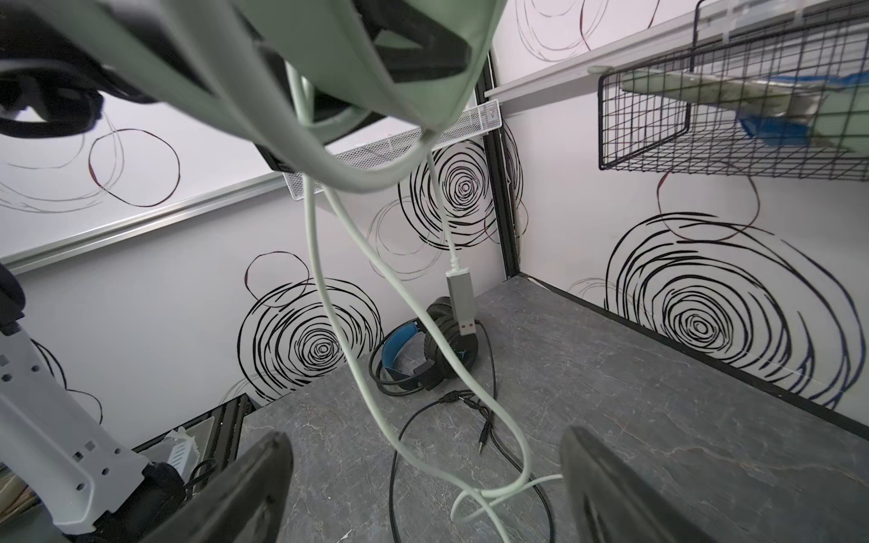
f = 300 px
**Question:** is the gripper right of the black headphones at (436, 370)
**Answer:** no

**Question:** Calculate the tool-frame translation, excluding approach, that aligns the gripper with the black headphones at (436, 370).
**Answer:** 2.4 cm right, 28.5 cm down

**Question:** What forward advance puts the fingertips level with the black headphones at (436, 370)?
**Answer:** 32.5 cm

